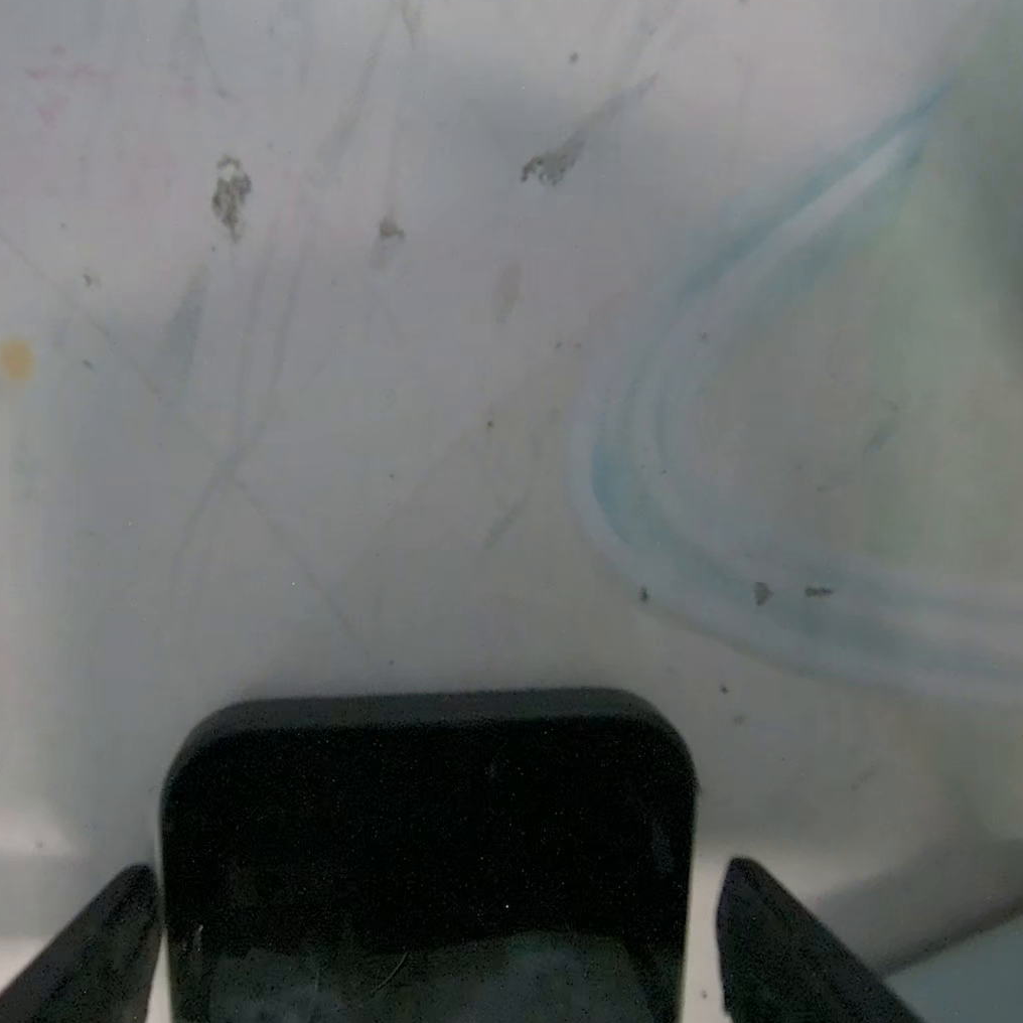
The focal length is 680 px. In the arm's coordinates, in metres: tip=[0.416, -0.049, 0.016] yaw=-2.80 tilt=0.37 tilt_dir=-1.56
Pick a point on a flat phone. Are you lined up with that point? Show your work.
Flat phone: pixel (426, 783)
Spot straight below the gripper: (428, 895)
Offset right in the image ≈ -0.001 m
Offset up in the image ≈ 0.016 m
Image right, in the arm's axes = (cos(yaw), sin(yaw)) = (cos(-2.80), sin(-2.80)) = (-0.942, -0.335)
Image up, in the arm's axes = (-sin(yaw), cos(yaw)) = (0.335, -0.942)
Move = offset right × image right + offset up × image up = -0.001 × (-0.942, -0.335) + 0.016 × (0.335, -0.942) = (0.006, -0.015) m
Target = tip + move = (0.416, -0.049) + (0.006, -0.015) = (0.422, -0.064) m
Distance to move = √(0.006² + (-0.015)²) = 0.016 m
Lined up (within 0.02 m)? 0.016 < 0.02, so yes
